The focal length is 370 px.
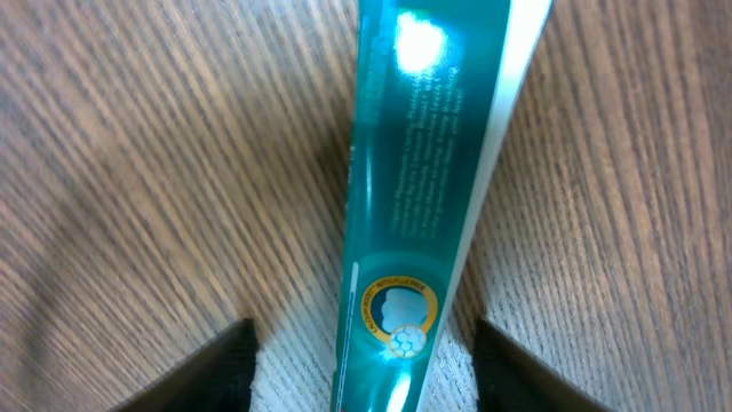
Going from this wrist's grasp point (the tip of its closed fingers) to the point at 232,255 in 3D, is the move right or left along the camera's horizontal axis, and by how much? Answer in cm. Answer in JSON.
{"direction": "left", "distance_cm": 3.1}

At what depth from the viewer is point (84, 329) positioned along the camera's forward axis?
0.097 m

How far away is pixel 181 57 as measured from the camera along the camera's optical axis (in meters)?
0.072

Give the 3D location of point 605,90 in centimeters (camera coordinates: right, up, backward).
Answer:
(4.9, 2.4, -7.5)

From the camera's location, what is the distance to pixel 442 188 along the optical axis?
66 mm

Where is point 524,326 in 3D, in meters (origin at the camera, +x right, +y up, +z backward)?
(0.042, -0.032, -0.097)

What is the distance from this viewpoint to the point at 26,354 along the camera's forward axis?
0.100 metres

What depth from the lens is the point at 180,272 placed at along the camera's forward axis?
9.0 cm

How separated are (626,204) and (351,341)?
69mm

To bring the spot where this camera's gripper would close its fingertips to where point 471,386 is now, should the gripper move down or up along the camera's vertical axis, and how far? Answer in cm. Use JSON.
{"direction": "down", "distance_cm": 1.7}

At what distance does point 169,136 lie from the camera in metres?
0.078

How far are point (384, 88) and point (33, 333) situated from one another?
0.364ft

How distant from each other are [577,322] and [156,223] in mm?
108

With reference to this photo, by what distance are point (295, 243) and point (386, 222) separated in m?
0.029

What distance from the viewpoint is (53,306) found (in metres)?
0.094

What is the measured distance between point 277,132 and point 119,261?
0.169 ft

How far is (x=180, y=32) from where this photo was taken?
0.230 feet

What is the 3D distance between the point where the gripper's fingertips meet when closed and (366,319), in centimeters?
2.4

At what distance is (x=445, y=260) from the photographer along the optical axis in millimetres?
70

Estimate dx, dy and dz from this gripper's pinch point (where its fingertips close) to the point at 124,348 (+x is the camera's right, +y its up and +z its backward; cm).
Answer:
(-6.4, -0.4, -0.4)

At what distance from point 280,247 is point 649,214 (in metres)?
0.086

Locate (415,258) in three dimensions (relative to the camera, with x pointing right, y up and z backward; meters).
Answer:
(0.009, -0.010, -0.069)
